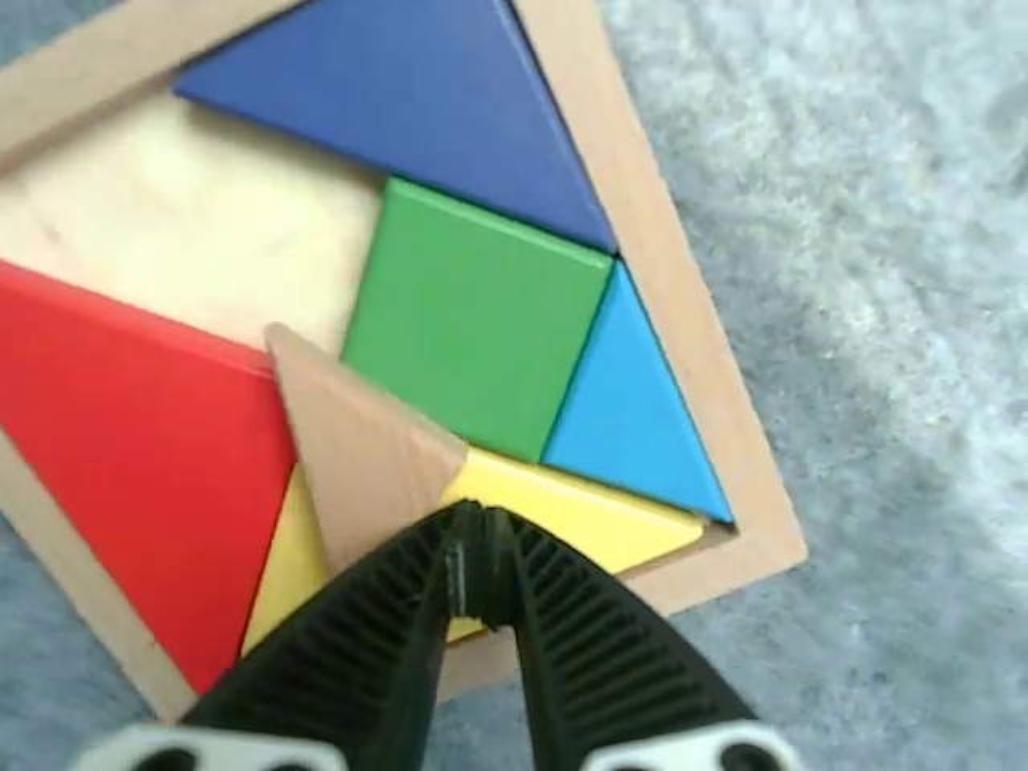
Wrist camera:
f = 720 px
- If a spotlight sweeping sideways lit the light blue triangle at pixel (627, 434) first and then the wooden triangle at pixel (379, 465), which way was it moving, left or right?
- left
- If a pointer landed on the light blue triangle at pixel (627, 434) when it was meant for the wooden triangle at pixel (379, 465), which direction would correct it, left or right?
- left
